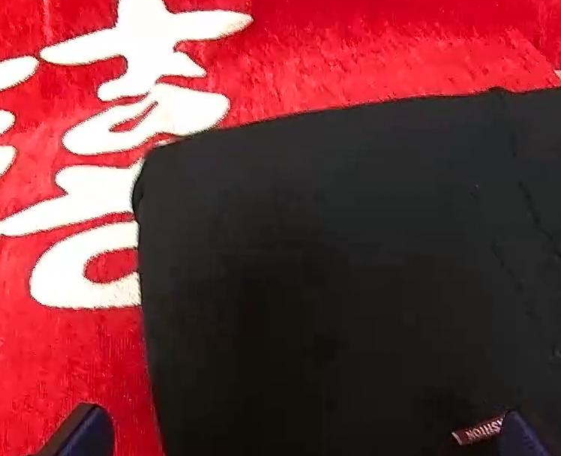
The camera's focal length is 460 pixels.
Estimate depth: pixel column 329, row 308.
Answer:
Approximately 14.9 cm.
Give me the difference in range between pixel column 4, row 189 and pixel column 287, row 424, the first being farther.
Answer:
Approximately 19.0 cm.
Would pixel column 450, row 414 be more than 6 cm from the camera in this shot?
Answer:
Yes.
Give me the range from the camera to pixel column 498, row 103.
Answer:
Approximately 17.8 cm.
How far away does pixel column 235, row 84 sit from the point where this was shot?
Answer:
Approximately 35.6 cm.
